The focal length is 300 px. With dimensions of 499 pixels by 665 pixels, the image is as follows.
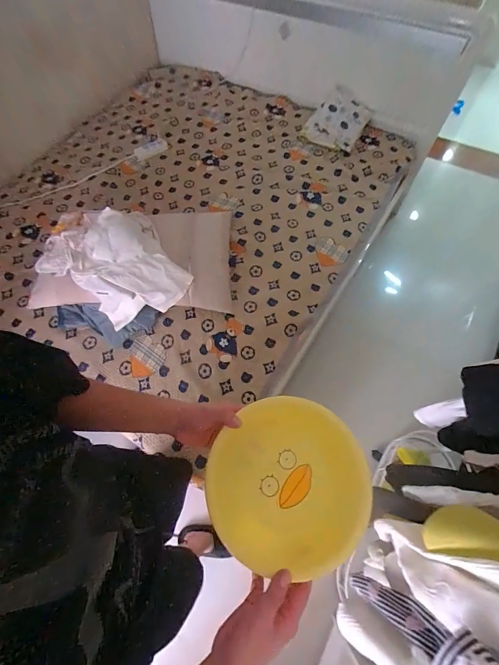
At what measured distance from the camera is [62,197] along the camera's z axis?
1429mm

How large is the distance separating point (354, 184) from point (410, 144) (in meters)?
0.424

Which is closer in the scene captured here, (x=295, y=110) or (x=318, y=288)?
(x=318, y=288)

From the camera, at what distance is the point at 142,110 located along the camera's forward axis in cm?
164.9

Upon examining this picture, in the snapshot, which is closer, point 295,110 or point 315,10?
point 315,10

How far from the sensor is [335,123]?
1.615 metres

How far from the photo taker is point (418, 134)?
5.220 ft

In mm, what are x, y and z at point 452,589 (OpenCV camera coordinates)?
(257, 325, 383)

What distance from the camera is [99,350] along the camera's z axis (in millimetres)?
1152

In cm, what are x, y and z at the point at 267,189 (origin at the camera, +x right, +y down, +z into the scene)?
(8.9, -71.0, 150.8)

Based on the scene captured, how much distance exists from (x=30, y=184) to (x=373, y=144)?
1.780 metres

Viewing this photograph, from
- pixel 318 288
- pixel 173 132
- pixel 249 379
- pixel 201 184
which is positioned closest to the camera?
pixel 249 379

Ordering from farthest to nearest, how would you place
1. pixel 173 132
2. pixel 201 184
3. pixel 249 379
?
pixel 173 132 > pixel 201 184 > pixel 249 379

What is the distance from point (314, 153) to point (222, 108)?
60.7 cm

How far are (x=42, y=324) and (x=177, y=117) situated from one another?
4.241ft

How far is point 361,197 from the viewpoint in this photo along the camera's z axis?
4.952 feet

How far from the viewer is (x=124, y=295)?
1059mm

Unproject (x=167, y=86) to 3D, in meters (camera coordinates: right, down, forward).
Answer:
(-0.467, -1.389, 1.717)

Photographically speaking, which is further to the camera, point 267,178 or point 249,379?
point 267,178

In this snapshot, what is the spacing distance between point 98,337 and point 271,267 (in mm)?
756

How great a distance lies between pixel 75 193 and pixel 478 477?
1.794 meters

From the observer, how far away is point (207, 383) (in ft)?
3.647

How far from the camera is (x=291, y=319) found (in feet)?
3.965
